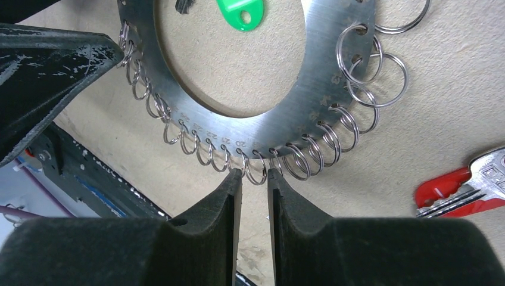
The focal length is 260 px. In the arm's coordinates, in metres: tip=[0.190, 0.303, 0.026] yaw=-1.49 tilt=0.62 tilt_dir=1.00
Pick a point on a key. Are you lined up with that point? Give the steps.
Key: pixel (479, 196)
Going straight down, the gripper lands at: (264, 163)
Gap right in the image ≈ 0.103 m
Gap up in the image ≈ 0.017 m, after correcting for the viewing angle (in raw pixels, the point is below the landing spot)
Image right, in the arm's axes = (cos(yaw), sin(yaw)) = (cos(-1.49), sin(-1.49)) = (0.081, -0.997)
Image up, in the arm's axes = (-sin(yaw), cos(yaw)) = (0.997, 0.081)
Move = gap right × image right + gap up × image up = 0.103 × (0.081, -0.997) + 0.017 × (0.997, 0.081) = (0.025, -0.101) m
New position = tip + move = (0.190, 0.303) + (0.025, -0.101) = (0.215, 0.202) m
Length of the move = √(0.025² + (-0.101)²) = 0.104 m
Lined up (within 0.02 m)? 0.104 ≥ 0.02, so no
